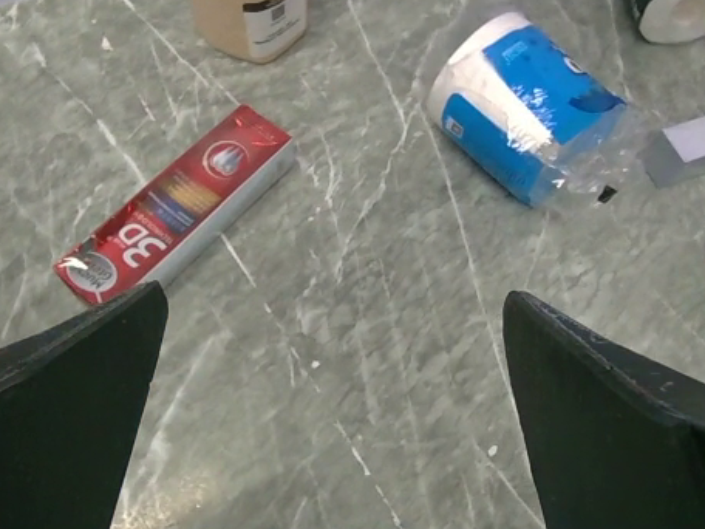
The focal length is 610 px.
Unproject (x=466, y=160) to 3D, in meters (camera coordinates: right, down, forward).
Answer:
(0.103, -0.094, 0.542)

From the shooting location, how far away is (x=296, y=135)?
53.4 centimetres

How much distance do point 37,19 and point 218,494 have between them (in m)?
0.46

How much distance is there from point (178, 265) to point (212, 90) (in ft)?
0.60

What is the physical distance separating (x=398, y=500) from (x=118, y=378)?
339 mm

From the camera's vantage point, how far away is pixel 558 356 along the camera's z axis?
4.37 inches

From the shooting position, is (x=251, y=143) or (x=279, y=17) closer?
(x=251, y=143)

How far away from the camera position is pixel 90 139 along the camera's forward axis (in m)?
0.51

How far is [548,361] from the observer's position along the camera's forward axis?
0.12 m

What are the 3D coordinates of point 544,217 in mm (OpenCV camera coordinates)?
(168, -41, 526)

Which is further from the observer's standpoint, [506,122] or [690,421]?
[506,122]

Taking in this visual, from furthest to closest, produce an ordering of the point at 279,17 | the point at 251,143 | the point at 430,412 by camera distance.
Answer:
the point at 279,17 > the point at 251,143 > the point at 430,412

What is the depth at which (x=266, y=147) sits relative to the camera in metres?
0.48

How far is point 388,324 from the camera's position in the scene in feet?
1.55

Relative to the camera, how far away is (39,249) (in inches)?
18.39

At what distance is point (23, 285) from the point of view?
45.5 cm

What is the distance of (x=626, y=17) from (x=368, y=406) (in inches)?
20.00

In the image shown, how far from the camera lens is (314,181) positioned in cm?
51.7

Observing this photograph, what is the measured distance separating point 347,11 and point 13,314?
1.350 ft

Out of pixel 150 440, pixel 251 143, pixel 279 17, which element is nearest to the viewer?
pixel 150 440

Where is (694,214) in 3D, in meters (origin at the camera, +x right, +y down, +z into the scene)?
(0.312, -0.046, 0.544)

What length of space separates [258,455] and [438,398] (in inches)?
5.32

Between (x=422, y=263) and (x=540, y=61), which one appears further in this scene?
(x=422, y=263)
